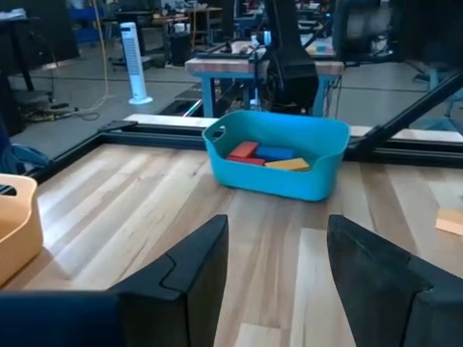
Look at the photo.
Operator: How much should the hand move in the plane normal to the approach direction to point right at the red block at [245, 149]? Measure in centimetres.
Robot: Left 2.4 cm, down 8.0 cm.
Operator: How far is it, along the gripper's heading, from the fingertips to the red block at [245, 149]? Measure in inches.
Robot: 15.9 in.
